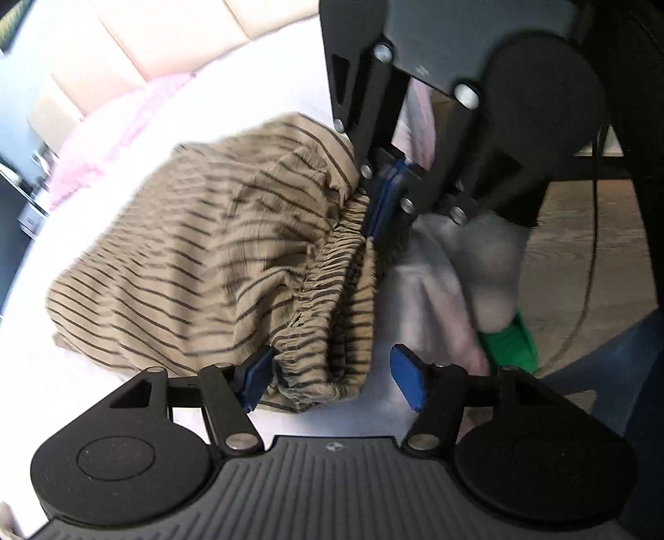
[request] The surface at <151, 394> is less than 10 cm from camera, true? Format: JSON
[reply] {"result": true}
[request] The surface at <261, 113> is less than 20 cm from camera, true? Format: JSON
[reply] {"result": false}
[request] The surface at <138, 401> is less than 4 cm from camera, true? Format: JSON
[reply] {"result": false}
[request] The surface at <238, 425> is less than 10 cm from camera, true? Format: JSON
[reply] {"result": true}
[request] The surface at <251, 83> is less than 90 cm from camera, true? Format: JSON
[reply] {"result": true}
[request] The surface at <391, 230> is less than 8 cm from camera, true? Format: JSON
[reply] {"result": false}
